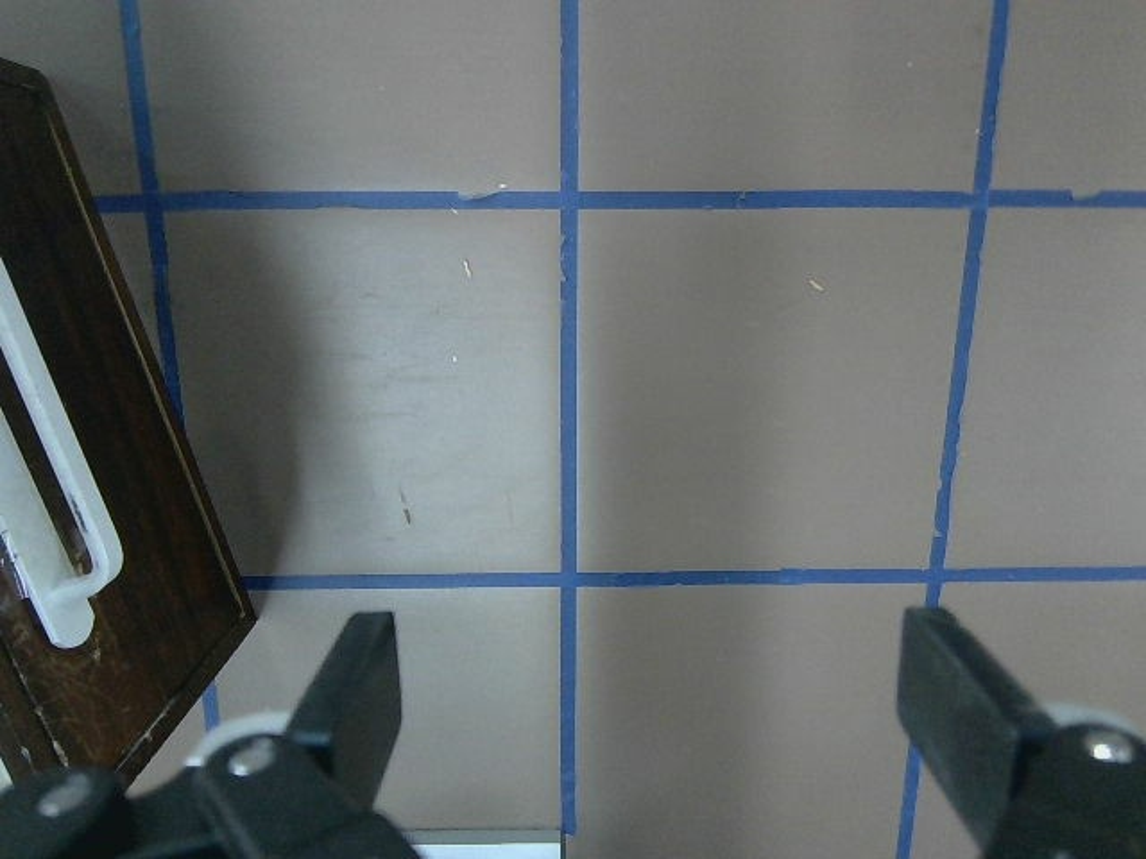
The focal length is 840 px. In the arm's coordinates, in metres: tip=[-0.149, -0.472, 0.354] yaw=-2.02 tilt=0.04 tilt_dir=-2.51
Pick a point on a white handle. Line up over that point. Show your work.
White handle: pixel (58, 589)
Going straight down, the gripper lands at: (597, 359)
Offset right in the image ≈ -0.237 m
Offset up in the image ≈ -0.071 m
Image right, in the arm's axes = (cos(yaw), sin(yaw)) = (cos(-2.02), sin(-2.02)) = (-0.434, -0.901)
Image up, in the arm's axes = (-sin(yaw), cos(yaw)) = (0.901, -0.434)
Move = offset right · image right + offset up · image up = -0.237 · (-0.434, -0.901) + (-0.071) · (0.901, -0.434) = (0.039, 0.244) m
Target = tip + move = (-0.149, -0.472) + (0.039, 0.244) = (-0.110, -0.228) m
Length of the move = √(0.039² + 0.244²) = 0.247 m
Lined up before moving (within 0.02 m)? 0.247 ≥ 0.02, so no
